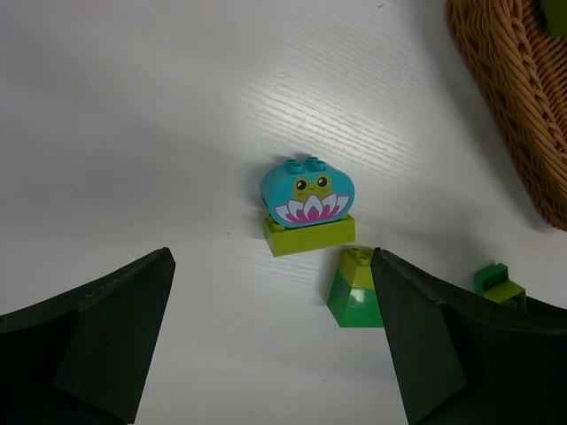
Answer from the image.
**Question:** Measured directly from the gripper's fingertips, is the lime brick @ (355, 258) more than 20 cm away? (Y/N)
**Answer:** N.

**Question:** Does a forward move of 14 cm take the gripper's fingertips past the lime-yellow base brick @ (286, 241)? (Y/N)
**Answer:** Y.

